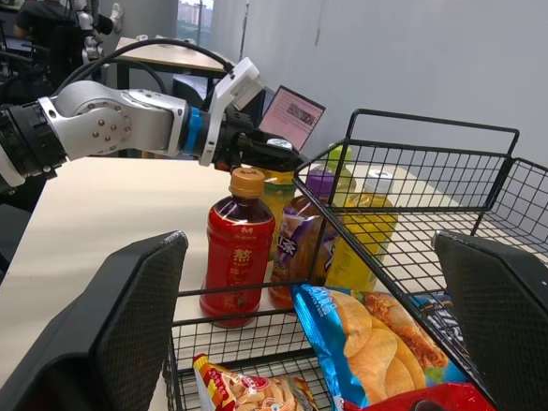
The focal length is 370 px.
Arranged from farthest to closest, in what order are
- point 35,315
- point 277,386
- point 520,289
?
1. point 35,315
2. point 277,386
3. point 520,289

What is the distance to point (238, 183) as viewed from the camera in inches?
12.51

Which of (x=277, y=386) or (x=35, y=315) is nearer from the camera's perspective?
(x=277, y=386)

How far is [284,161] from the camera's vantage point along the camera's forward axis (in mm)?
392

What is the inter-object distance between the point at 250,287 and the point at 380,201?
15.9cm

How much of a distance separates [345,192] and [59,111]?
267mm

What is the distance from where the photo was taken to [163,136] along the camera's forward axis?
0.356 metres

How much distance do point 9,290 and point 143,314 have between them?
377mm

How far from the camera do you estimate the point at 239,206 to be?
0.326 metres

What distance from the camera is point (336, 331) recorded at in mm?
272

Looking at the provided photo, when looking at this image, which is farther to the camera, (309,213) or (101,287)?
(309,213)

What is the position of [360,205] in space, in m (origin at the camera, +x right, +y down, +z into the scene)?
(0.086, 0.000, 0.366)

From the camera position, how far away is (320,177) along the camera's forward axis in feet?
1.164

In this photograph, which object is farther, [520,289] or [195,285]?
[195,285]

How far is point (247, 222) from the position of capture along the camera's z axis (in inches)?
12.76

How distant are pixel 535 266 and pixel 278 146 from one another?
33.2cm

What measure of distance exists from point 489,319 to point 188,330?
1.007 ft

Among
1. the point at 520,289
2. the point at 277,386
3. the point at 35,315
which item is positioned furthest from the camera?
the point at 35,315

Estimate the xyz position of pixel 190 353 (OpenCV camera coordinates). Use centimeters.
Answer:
(-7.3, 12.9, 31.9)

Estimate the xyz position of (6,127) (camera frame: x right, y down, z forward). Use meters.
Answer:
(-0.216, -0.063, 0.299)

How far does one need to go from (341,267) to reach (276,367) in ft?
0.407

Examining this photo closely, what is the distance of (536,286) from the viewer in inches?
2.57

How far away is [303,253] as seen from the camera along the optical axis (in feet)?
1.208
